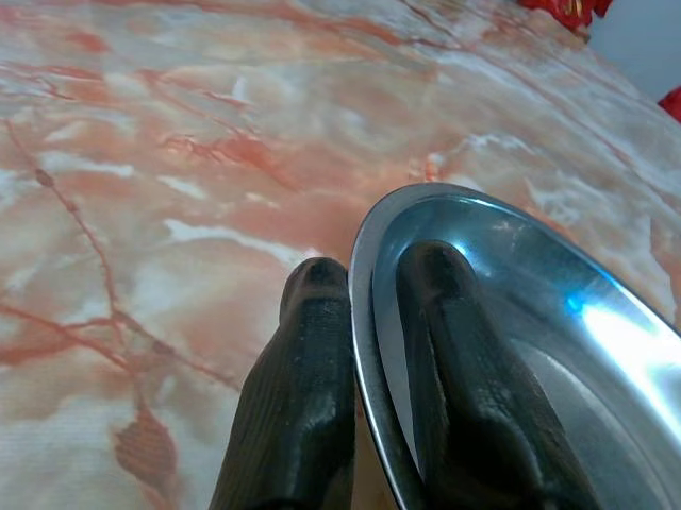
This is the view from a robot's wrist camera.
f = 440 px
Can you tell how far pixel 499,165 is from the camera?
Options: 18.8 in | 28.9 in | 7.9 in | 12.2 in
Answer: 12.2 in
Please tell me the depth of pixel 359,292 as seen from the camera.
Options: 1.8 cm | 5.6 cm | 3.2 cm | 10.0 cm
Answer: 10.0 cm
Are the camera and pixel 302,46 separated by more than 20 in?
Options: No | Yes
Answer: No
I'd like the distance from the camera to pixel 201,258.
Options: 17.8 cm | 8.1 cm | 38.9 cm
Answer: 17.8 cm
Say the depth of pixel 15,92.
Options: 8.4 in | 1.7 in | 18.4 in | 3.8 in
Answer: 8.4 in
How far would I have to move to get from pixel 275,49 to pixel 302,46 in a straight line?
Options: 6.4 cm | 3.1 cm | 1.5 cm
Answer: 3.1 cm
